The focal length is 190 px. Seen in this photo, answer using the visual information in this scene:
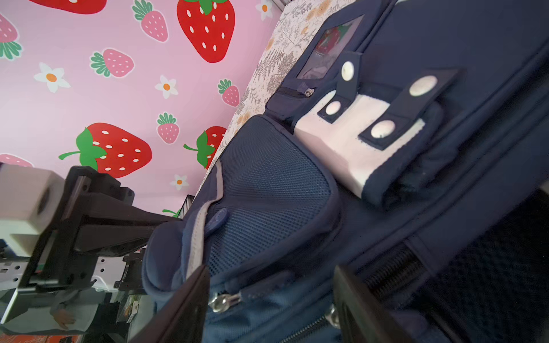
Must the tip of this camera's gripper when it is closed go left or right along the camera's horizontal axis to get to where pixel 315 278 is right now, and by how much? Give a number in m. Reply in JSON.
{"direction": "right", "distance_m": 0.026}

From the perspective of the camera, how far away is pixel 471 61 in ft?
0.36

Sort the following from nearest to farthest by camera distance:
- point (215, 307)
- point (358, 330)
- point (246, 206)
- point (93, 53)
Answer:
point (358, 330), point (215, 307), point (246, 206), point (93, 53)

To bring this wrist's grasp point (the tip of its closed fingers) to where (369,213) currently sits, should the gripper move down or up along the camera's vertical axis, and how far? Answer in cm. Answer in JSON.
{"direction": "up", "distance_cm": 2.5}

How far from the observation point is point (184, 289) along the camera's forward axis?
76 millimetres

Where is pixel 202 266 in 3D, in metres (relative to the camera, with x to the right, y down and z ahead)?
(-0.033, 0.044, 0.091)

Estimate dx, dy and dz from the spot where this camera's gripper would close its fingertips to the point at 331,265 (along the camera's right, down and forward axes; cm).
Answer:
(3.5, 0.1, 1.3)

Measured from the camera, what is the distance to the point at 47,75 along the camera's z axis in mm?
486

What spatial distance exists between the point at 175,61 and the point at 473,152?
2.282ft

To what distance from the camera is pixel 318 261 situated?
0.363ft

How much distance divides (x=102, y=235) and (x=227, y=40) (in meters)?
0.63

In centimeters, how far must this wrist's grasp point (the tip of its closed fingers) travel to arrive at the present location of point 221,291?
3.0

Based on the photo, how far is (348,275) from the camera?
83 mm

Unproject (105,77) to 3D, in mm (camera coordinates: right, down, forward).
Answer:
(-460, -234, 532)

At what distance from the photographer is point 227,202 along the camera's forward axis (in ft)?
0.58

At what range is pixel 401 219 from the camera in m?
0.10

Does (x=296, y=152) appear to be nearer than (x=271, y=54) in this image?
Yes

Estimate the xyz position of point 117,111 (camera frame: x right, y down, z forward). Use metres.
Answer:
(-0.458, -0.155, 0.572)

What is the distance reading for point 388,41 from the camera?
0.17 m

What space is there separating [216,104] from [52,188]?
60.4cm

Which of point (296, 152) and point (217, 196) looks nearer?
point (296, 152)

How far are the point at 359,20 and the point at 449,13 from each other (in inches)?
4.26

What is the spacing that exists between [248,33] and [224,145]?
0.36m

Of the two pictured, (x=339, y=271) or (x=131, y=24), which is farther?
(x=131, y=24)

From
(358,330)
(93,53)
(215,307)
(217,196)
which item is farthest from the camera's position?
(93,53)

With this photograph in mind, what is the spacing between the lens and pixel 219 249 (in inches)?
4.90

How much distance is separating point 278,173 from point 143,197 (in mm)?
715
